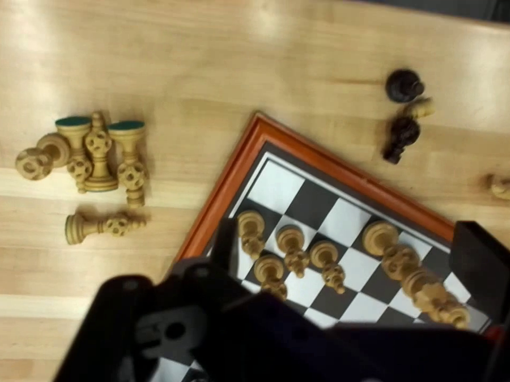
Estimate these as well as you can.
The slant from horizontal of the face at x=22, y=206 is 0 deg.
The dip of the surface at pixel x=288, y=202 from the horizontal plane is 1 deg.
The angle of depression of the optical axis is 71 deg.
